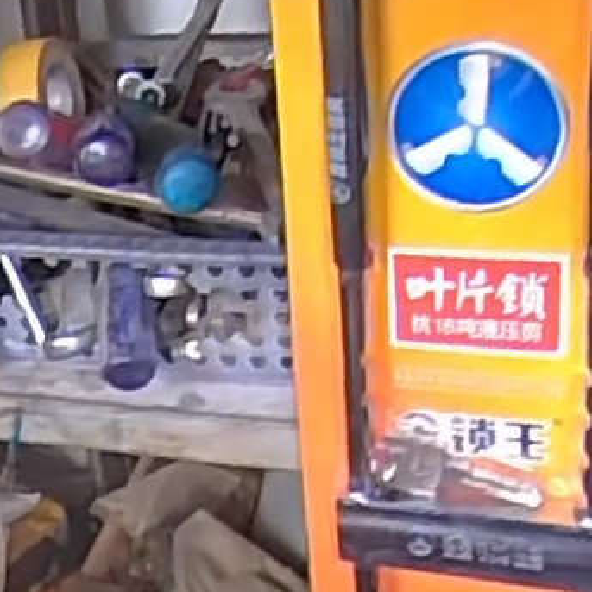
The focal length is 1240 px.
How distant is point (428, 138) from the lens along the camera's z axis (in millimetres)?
450

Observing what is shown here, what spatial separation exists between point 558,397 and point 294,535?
31.8 cm

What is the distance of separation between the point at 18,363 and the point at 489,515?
226mm

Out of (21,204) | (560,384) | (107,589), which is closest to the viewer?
(560,384)

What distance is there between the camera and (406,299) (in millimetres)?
483

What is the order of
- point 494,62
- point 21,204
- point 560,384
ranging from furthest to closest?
point 21,204 > point 560,384 > point 494,62

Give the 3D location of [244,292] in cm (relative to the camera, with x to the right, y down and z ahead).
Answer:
(-2.2, -0.2, 53.3)

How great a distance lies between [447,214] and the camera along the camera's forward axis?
463 millimetres

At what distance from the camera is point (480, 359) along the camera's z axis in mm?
489

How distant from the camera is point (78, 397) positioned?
55.7cm

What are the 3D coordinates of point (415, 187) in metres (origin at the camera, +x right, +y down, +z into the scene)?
(0.043, -0.040, 0.460)

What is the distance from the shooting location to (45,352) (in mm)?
562

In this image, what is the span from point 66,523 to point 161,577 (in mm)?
191

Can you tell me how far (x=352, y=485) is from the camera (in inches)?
20.25

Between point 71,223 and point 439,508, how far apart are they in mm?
195

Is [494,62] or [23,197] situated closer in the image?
[494,62]

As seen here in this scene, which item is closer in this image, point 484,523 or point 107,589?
point 484,523

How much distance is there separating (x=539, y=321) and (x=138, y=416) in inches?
7.18

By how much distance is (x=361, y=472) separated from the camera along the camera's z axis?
511mm

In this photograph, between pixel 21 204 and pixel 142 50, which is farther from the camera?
pixel 142 50

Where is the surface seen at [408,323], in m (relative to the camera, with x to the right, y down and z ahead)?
(0.043, 0.011, 0.489)

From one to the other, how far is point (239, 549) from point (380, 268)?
0.30 meters

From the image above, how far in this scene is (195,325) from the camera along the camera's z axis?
571 millimetres
